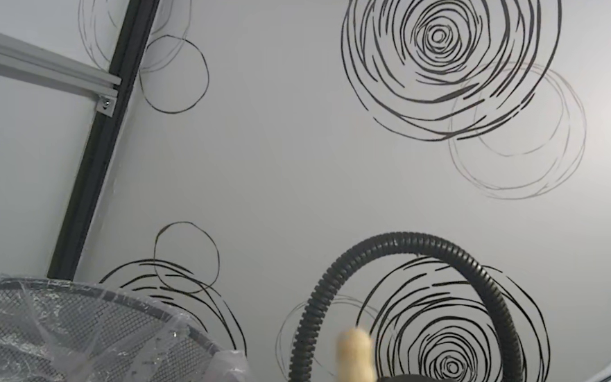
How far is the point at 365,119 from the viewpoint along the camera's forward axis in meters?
0.75

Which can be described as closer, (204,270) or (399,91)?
(399,91)

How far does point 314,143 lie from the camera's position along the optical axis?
766mm

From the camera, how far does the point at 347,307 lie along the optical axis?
29.76 inches

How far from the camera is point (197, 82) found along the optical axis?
805mm

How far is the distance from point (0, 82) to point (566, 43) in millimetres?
773

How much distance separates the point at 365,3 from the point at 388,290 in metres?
0.42

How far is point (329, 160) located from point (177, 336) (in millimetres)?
405

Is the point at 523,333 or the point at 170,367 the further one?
the point at 523,333

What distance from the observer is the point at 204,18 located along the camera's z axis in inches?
31.54

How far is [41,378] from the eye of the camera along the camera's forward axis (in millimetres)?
412

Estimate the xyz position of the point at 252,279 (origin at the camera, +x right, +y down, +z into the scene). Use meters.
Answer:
(-0.086, 0.145, 0.789)

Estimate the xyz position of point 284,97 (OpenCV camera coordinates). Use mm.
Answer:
(-30, -136, 776)

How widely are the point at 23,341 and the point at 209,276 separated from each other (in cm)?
41.0

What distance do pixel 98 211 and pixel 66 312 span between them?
1.465 feet

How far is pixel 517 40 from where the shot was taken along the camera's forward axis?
0.70m

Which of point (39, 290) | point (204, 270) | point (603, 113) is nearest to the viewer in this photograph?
point (39, 290)

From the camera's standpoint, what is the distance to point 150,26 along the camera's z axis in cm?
81.4

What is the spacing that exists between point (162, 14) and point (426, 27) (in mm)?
424

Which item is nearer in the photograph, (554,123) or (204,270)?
(554,123)

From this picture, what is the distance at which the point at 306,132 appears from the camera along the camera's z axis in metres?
0.77

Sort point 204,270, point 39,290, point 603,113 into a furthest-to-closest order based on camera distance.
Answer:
point 204,270 > point 603,113 > point 39,290

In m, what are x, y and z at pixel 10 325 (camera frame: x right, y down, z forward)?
(-0.239, 0.105, 0.392)
